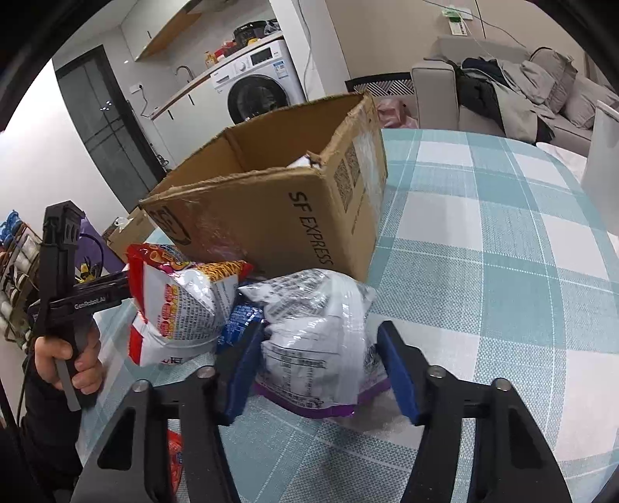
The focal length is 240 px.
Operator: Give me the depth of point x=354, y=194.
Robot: 0.14 metres
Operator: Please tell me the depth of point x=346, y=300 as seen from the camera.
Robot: 0.11 metres
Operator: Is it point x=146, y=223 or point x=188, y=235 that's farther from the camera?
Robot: point x=146, y=223
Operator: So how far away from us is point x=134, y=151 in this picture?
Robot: 1.75 metres
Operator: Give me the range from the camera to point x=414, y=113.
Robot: 1.40 metres
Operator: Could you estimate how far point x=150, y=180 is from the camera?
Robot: 2.04 metres
